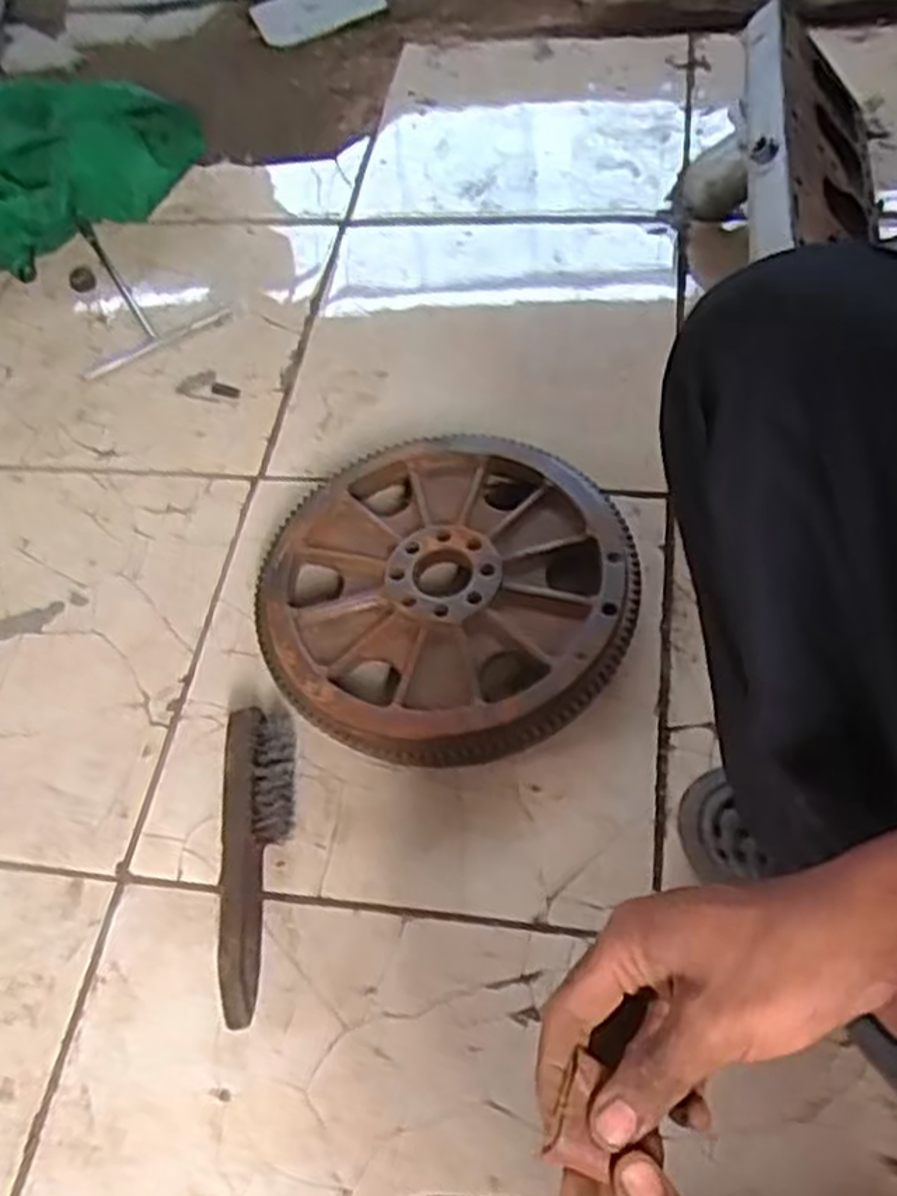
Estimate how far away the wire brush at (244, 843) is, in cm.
73.2
